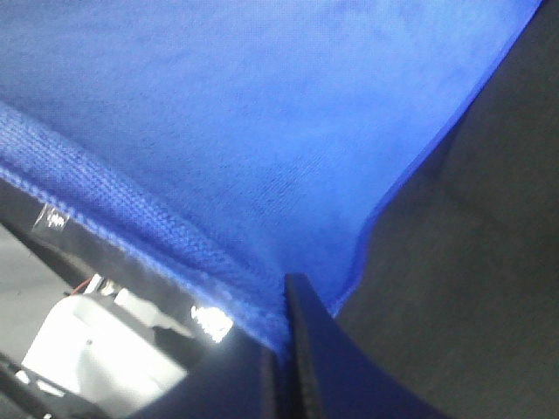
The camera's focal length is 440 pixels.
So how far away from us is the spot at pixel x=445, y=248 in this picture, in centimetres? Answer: 37.1 centimetres
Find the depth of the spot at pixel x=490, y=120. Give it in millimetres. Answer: 366 millimetres
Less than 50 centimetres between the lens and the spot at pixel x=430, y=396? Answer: yes
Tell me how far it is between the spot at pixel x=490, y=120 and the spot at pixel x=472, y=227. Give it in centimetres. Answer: 9.0 centimetres
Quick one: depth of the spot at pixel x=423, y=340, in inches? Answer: 14.6 inches
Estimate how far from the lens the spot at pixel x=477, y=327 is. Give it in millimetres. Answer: 362 millimetres
